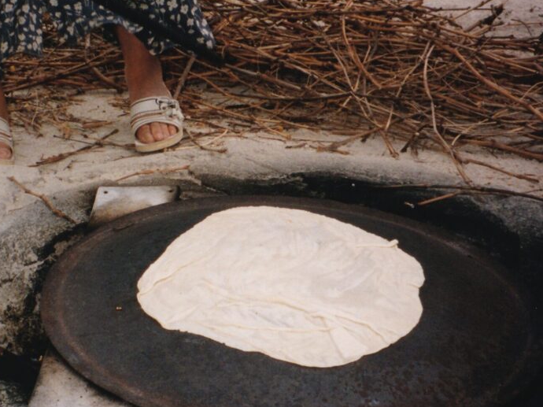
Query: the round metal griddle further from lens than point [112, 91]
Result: nope
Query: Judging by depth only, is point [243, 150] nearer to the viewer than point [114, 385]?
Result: nope
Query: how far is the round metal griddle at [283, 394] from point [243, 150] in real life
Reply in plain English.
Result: The actual distance between point [243, 150] and the round metal griddle at [283, 394] is close to 0.62 m.
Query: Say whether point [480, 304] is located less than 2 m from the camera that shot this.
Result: yep
